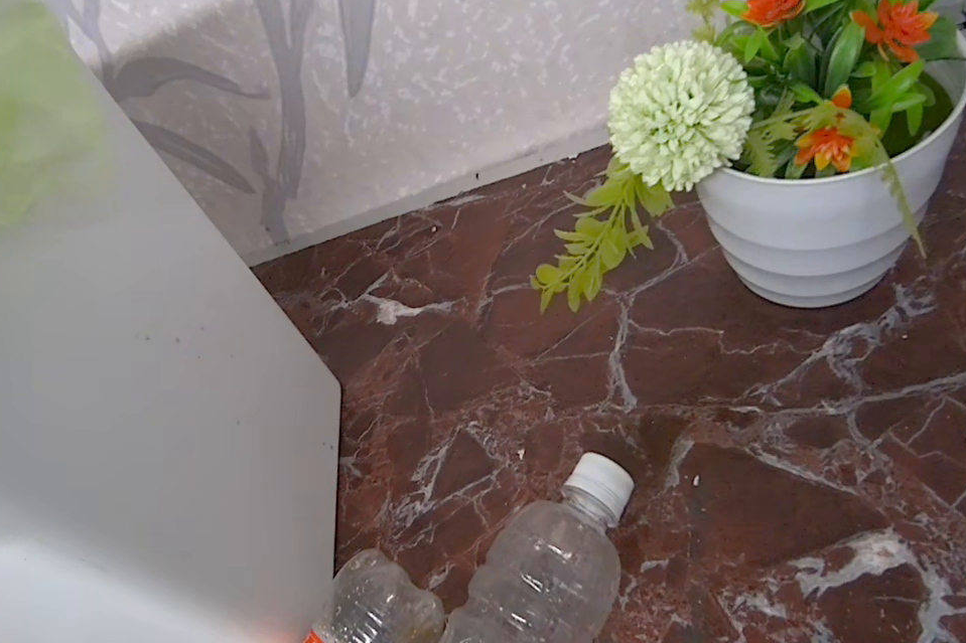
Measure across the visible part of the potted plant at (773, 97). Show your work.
Physical size: about 14.2 cm
Opposite edges: (642, 54), (946, 155)
Size in the image = sqrt((946 - 642)^2 + (155 - 54)^2) = 320 px
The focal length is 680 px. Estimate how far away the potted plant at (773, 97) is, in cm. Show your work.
Distance = focal length * physical size / size in the image = 680 * 14.2 / 320 = 30.2 cm
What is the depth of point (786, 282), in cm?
37.6
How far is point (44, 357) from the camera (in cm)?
23.3
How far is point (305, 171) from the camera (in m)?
0.608
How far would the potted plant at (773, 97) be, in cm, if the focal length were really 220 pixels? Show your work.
Distance = focal length * physical size / size in the image = 220 * 14.2 / 320 = 9.8 cm
